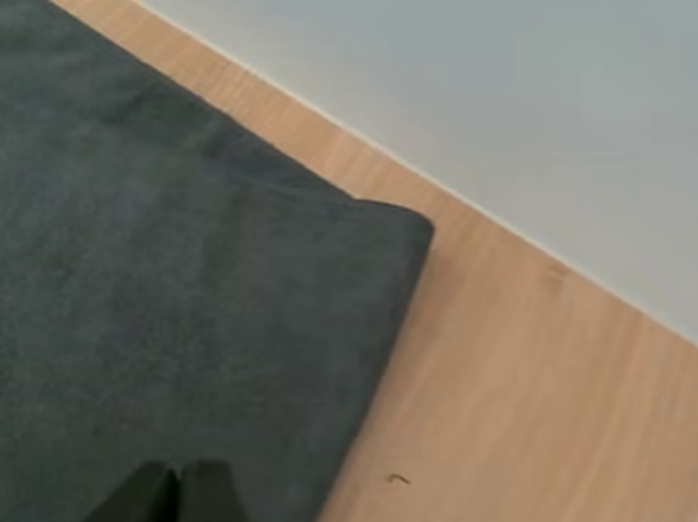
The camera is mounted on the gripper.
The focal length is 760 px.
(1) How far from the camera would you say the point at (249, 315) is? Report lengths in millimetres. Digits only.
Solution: 367
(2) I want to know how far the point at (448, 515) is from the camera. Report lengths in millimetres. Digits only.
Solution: 348
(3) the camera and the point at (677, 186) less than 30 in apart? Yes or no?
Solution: Yes
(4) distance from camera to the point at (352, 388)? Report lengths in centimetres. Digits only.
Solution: 36.5
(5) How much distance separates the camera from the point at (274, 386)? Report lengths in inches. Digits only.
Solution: 13.9
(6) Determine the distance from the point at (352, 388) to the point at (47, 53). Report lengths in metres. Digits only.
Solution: 0.253
